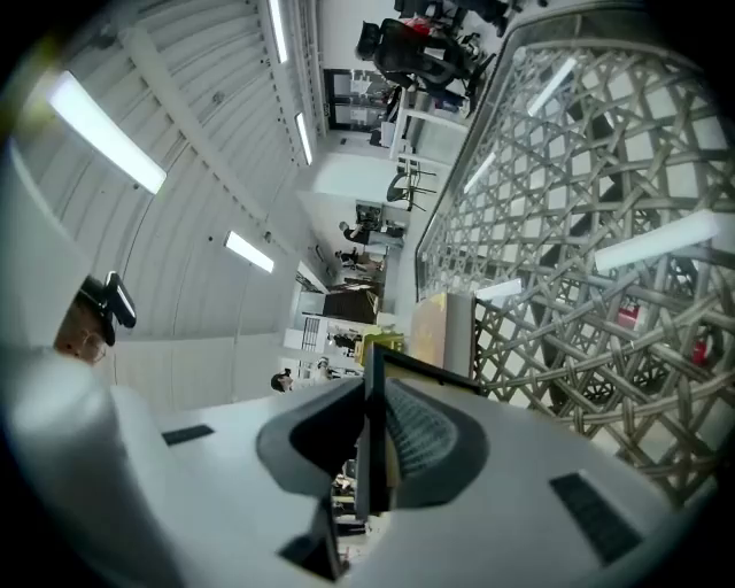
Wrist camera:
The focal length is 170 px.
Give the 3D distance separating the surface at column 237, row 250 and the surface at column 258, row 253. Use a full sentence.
The direct distance between the surface at column 237, row 250 and the surface at column 258, row 253 works out to 47.6 cm.
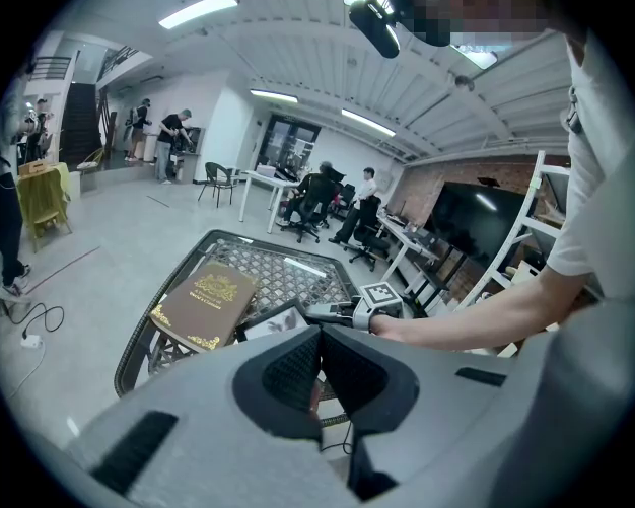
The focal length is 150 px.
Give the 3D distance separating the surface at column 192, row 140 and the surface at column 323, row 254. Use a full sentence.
The direct distance between the surface at column 192, row 140 and the surface at column 323, row 254 works out to 379.1 cm.
